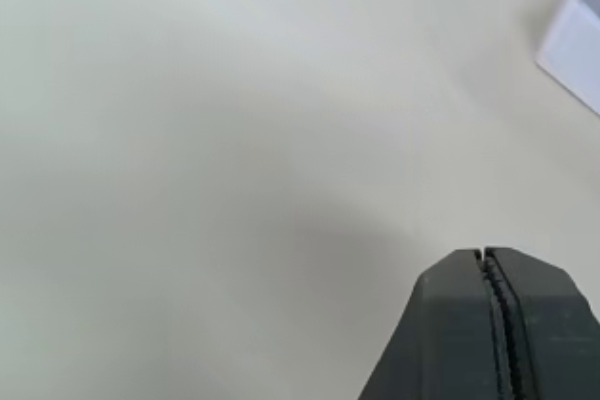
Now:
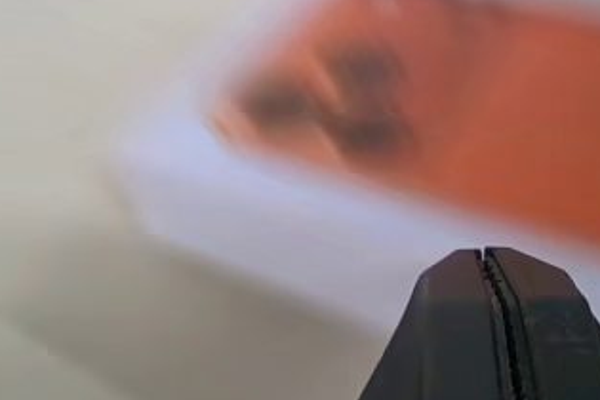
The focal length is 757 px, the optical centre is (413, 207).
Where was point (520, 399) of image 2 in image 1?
on the gripper
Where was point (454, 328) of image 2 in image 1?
on the gripper
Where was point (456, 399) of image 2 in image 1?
on the gripper
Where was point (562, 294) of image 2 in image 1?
on the gripper
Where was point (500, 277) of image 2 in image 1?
on the gripper
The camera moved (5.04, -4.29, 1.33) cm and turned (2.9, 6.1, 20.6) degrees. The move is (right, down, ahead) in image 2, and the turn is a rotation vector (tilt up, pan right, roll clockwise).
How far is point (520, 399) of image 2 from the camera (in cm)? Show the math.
Same point in image 1: it moves with the camera, so can't triangulate
Depth ≈ 6.6 cm
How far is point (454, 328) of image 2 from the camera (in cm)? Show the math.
Same point in image 1: it moves with the camera, so can't triangulate
Depth ≈ 7.3 cm
